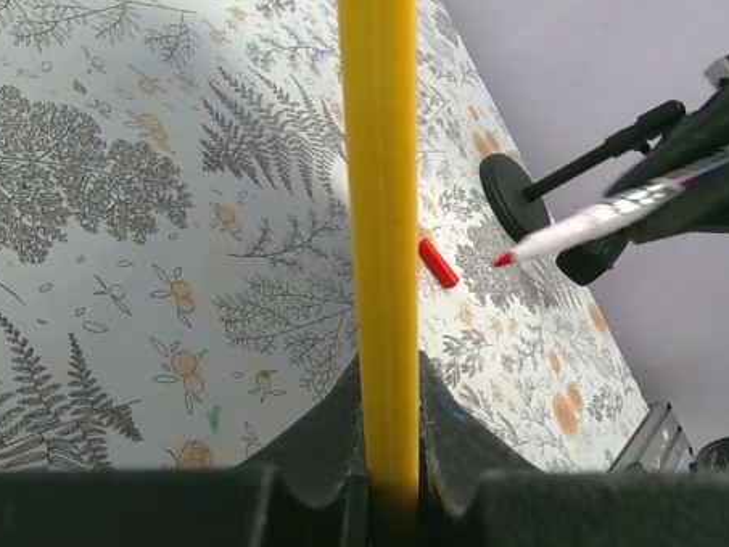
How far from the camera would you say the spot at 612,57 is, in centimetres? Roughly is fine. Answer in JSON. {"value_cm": 75}
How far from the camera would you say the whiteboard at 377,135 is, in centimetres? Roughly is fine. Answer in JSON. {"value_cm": 6}
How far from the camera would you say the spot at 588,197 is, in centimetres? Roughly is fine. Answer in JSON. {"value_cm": 78}
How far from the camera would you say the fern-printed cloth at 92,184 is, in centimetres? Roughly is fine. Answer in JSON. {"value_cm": 29}
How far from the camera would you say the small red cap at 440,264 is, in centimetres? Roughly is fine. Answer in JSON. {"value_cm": 48}
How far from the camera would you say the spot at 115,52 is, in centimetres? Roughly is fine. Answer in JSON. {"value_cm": 34}
